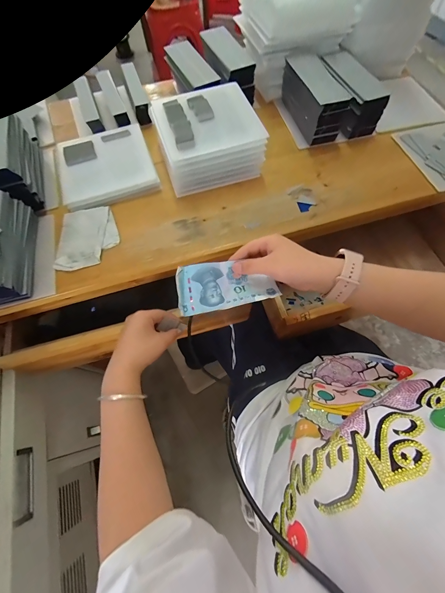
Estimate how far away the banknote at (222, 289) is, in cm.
34.1
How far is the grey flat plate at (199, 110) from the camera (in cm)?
42.7
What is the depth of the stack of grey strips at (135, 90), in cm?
53.0
